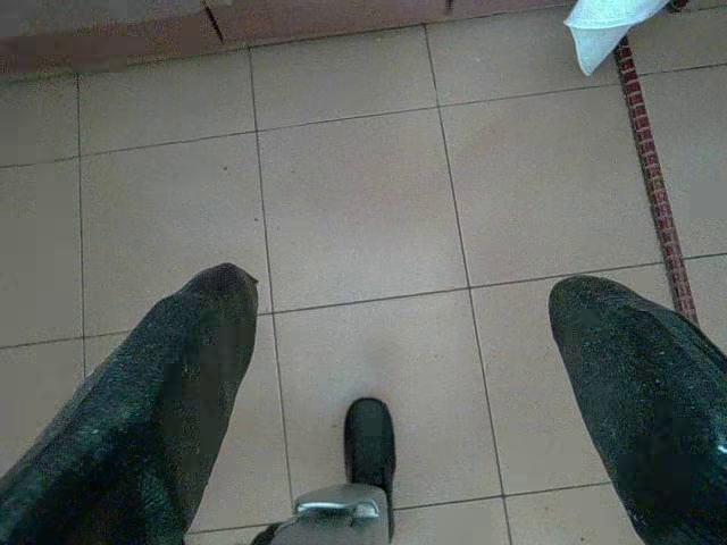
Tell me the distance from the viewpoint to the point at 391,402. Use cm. 66.5 cm
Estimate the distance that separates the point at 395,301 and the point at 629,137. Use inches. 18.2 in
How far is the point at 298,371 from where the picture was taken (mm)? 677 mm
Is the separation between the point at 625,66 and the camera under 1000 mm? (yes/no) yes
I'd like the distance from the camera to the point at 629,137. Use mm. 719 mm
